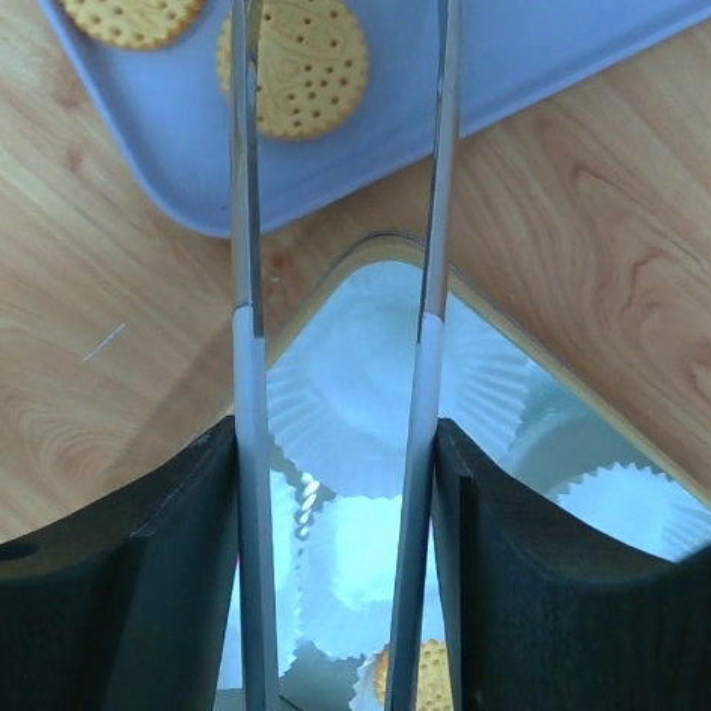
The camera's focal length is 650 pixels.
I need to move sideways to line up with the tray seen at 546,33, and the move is 64 millimeters to the right.
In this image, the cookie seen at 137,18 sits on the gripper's left.
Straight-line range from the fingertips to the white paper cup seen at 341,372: 82 millimeters.
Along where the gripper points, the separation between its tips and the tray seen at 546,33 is 130 millimeters.
